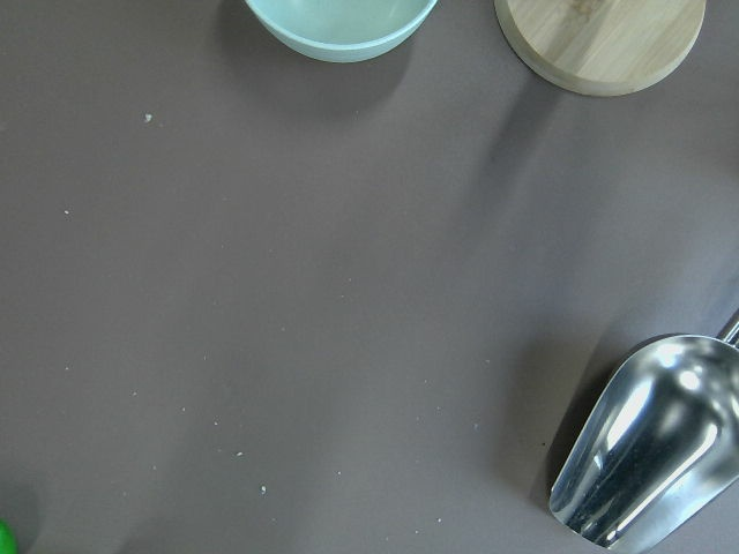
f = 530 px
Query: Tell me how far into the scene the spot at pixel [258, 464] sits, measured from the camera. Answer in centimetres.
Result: ~34.0 cm
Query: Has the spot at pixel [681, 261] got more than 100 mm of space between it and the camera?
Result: yes
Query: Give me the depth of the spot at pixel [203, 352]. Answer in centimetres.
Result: ~34.5 cm
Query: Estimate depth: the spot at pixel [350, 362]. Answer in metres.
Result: ~0.348 m
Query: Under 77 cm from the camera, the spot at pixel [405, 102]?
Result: yes
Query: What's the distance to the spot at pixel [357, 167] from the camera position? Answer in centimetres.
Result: ~36.2 cm
